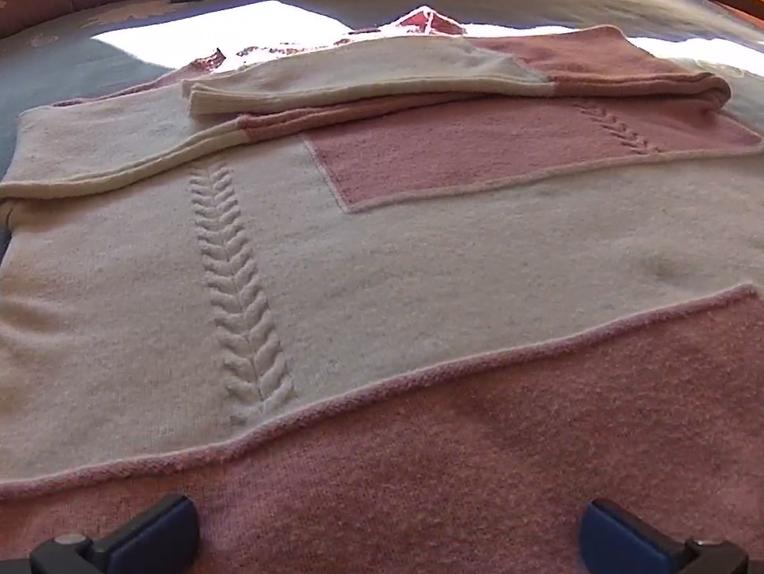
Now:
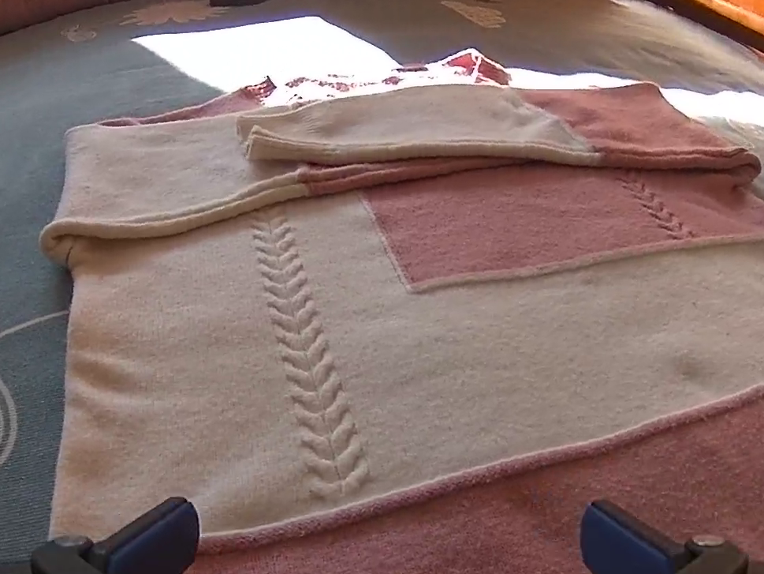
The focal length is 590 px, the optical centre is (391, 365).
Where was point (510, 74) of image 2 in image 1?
[465, 28]
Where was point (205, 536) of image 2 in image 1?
[116, 463]
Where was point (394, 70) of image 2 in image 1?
[346, 34]
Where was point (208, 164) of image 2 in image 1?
[152, 126]
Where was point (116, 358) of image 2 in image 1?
[42, 300]
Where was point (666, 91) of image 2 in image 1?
[630, 38]
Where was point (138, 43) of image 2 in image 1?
[97, 39]
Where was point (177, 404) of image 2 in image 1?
[96, 337]
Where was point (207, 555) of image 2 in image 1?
[115, 480]
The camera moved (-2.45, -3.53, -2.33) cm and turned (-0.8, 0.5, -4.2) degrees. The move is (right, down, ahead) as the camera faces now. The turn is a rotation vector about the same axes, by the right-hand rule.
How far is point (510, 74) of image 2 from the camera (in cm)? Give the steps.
In image 1: (465, 28)
Lens distortion: too large to triangulate
Depth by eye ≈ 47.9 cm
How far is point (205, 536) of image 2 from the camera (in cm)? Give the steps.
In image 1: (116, 463)
Lens distortion: too large to triangulate
Depth by eye ≈ 17.7 cm
